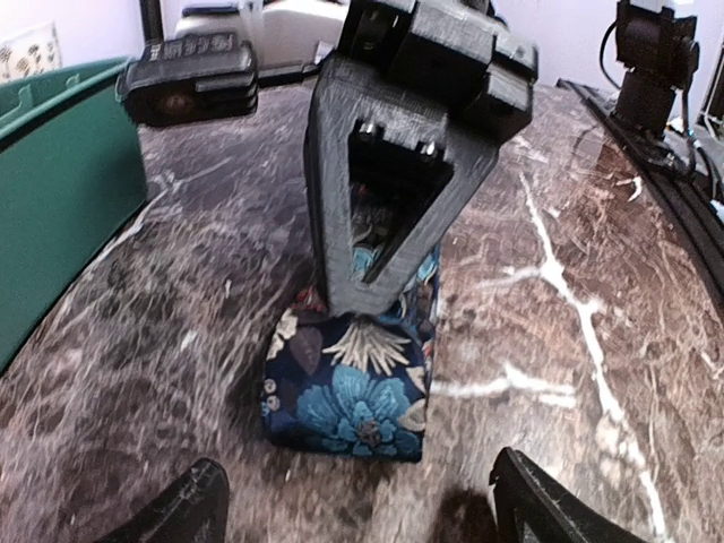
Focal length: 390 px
Next, the distance between the spot at pixel (569, 463) and the spot at pixel (113, 432). Answer in cm. No need to be exact. Reply in plain English.

~15 cm

Next, the distance between the spot at pixel (673, 217) and the spot at pixel (265, 61). Answer in cm. No need to be exact. Reply in plain English.

~29 cm

Next, the distance between the spot at pixel (380, 399) and the spot at pixel (647, 375). Answer in cm. No need to be exact. Reply in plain English.

~12 cm

does the spot at pixel (569, 463) sit closer to the lens than the spot at pixel (647, 375) does

yes

Can you tell if the spot at pixel (32, 342) is closer to the camera than the spot at pixel (673, 217)?

yes

Is the spot at pixel (265, 61) more in the foreground than the spot at pixel (113, 432)?

no

Estimate the camera's range to the spot at pixel (380, 399). Answer in cm. No need to be exact. Reply in plain English.

Around 10 cm.

